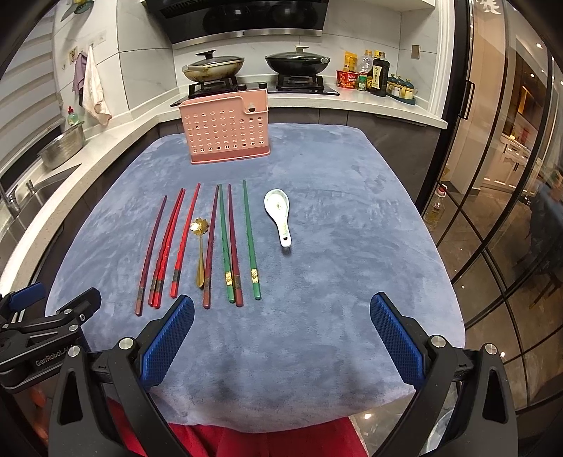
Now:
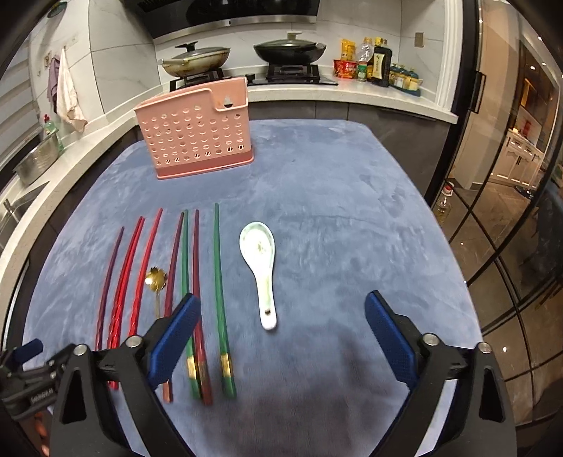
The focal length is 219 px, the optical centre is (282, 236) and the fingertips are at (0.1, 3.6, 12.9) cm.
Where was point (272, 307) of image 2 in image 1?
[288, 236]
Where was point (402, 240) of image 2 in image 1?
[380, 207]
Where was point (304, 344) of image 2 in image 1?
[309, 263]
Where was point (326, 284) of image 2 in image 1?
[324, 229]
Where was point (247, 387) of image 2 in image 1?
[269, 291]
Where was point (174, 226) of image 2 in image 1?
[211, 194]
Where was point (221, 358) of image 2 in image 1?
[251, 271]
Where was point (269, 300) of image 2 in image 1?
[286, 232]
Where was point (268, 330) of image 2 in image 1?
[285, 250]
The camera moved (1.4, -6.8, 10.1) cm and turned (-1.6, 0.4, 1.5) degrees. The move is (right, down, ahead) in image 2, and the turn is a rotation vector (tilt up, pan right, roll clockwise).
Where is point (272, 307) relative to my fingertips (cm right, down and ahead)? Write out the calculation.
Same point in image 1: (288, 236)
Lens distortion: small
Corrected for the turn = (288, 236) rotated by (1.6, -0.4, -1.5) degrees = (286, 230)
Parallax in y = 230 - 307 = -77 px
Pixels from centre = 230 - 236 = -6 px
Depth = (focal length · move down - pixels from centre · move ahead) / parallax = (219 · (-6.8) - (-6) · 10.1) / (-77) = (-1489.2 - (-60.6)) / (-77) = -1428.6 / (-77) = 18.6 cm
Right of the camera ≈ -0.9 cm
Down from the camera ≈ 6.3 cm
Offset = (right, down, depth) - fingertips = (-0.9, 6.3, 18.6) - (0.1, 3.6, 12.9) = (-1.0, 2.7, 5.7) cm
Between the fingers? no
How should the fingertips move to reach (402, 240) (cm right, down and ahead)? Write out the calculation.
Same point in image 1: (380, 207)
Lens distortion: too large to triangulate
Depth ≈ 24.4 cm
Right of the camera ≈ 15.0 cm
Down from the camera ≈ 0.5 cm
Offset = (right, down, depth) - fingertips = (15.0, 0.5, 24.4) - (0.1, 3.6, 12.9) = (14.9, -3.1, 11.5) cm
Between the fingers? no
